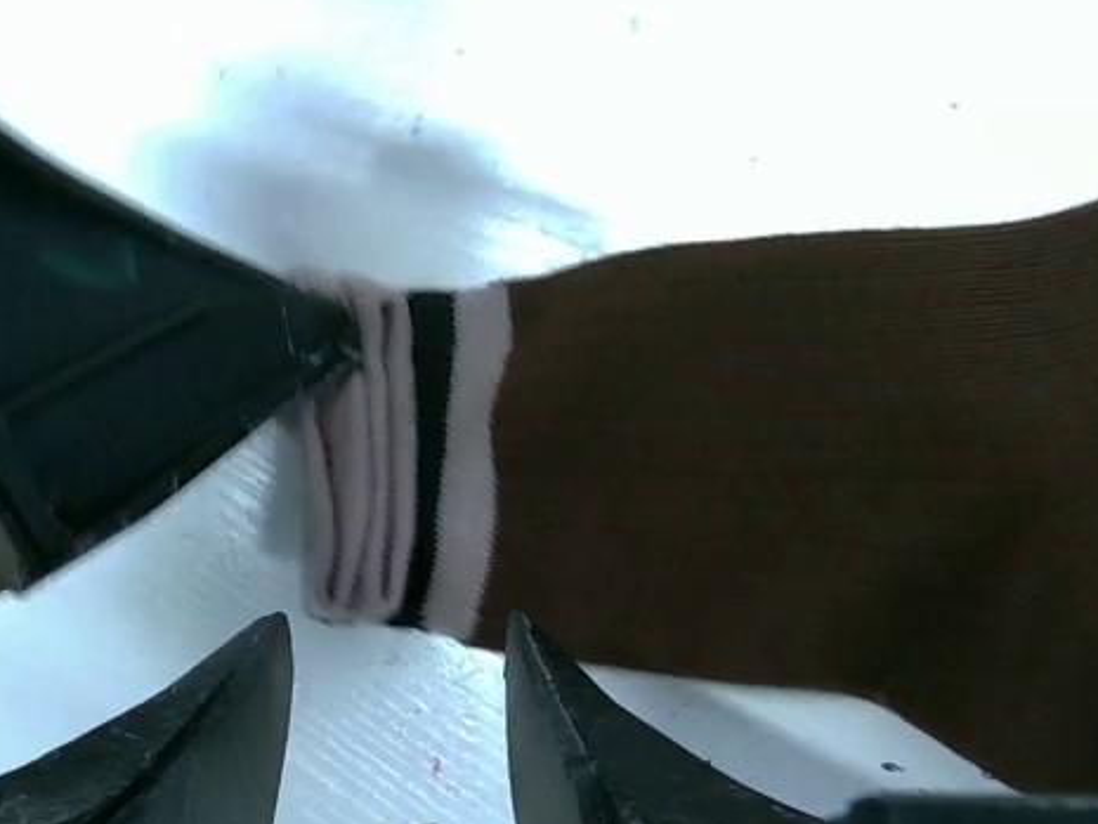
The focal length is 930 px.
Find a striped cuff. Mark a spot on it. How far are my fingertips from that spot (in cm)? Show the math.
Where the fingertips would meet: at (394, 644), depth ~ 14.9 cm
Striped cuff: at (400, 473), depth ~ 19.2 cm
Forward = object depth - fingertip depth = 19.2 - 14.9 = 4.3 cm
Right of the fingertips ~ 0.0 cm
Down from the fingertips ~ -3.0 cm
Distance = sqrt(forward**2 + right**2 + down**2) = sqrt(4.3**2 + 0.0**2 + (-3.0)**2) = 5.2 cm
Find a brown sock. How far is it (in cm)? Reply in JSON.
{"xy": [858, 463], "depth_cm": 15.8}
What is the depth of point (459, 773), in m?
0.195
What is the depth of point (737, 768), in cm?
17.1
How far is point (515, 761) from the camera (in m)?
0.130
